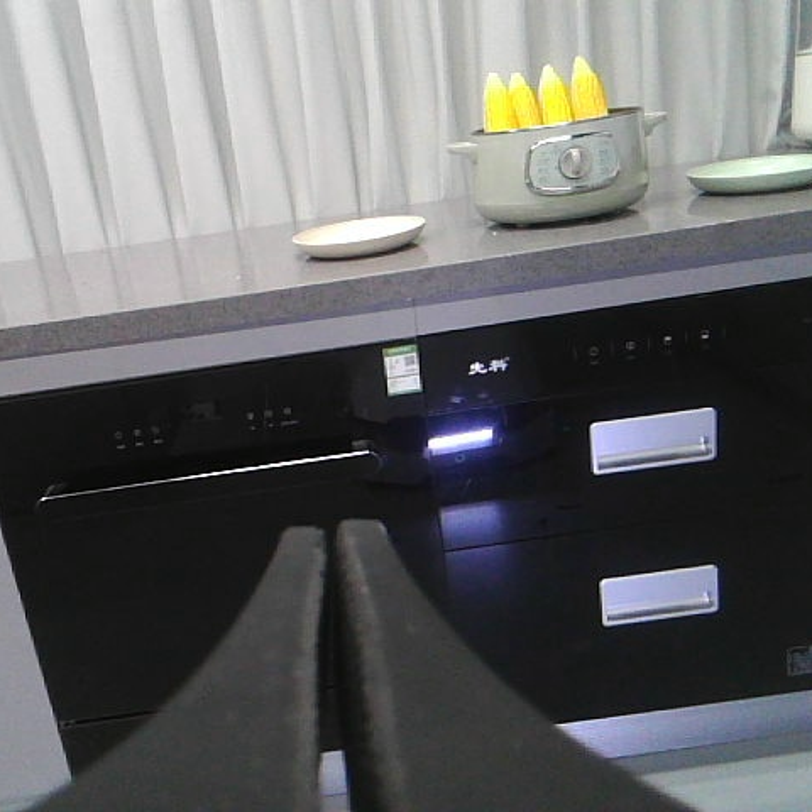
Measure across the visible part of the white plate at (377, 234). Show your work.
Actual size ≈ 17.1 cm
Edge pixels: (299, 247), (421, 227)
Apparent size = √((421 − 299)² + (247 − 227)²) = 124 px
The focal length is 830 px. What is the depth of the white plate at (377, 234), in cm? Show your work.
Depth = focal length × actual size / apparent size = 830 × 17.1 / 124 = 114.5 cm
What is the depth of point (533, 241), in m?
1.077
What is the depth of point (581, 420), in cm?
110.1
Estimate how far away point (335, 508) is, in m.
1.127
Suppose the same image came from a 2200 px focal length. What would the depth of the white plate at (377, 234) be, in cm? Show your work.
Depth = focal length × actual size / apparent size = 2200 × 17.1 / 124 = 303.4 cm
